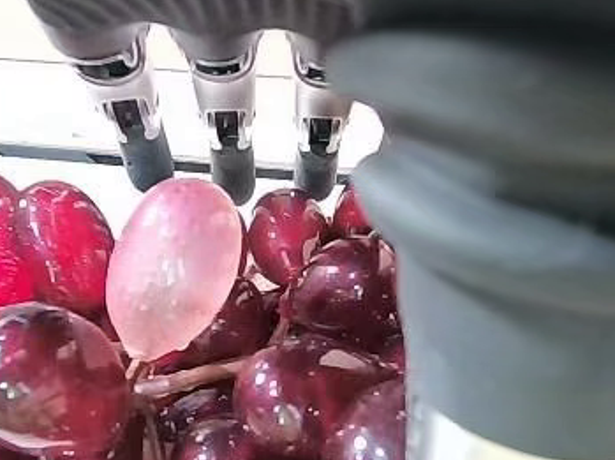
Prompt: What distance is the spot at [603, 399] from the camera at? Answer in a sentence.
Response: Seen from the camera, the spot at [603, 399] lies at a depth of 2.0 inches.

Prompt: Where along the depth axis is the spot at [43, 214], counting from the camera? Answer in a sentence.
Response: The spot at [43, 214] sits 4.7 inches from the camera.

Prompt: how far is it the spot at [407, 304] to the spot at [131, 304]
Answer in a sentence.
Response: The distance of the spot at [407, 304] from the spot at [131, 304] is about 2.6 inches.

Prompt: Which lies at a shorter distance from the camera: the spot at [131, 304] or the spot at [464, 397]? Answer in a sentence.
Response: Looking at the spot at [131, 304] and the spot at [464, 397], what sits nearer the lens is the spot at [464, 397].

